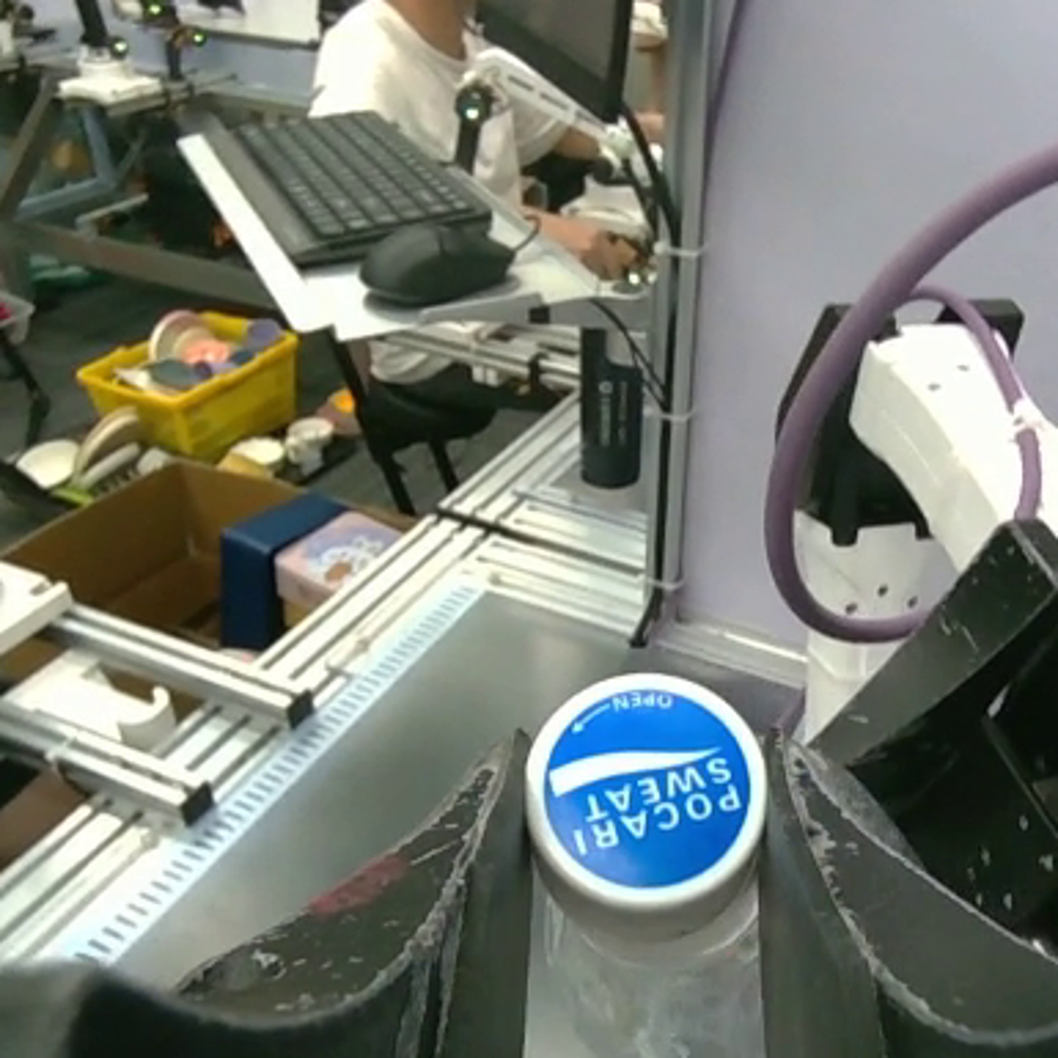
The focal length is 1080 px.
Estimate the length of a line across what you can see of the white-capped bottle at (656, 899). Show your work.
True span ≈ 1.7 cm
Edge pixels: (550, 899), (754, 899)
Span in the image = 754 - 550 = 204 px
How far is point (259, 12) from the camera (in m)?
3.339
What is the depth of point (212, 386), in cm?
266.6
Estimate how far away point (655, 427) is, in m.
0.934
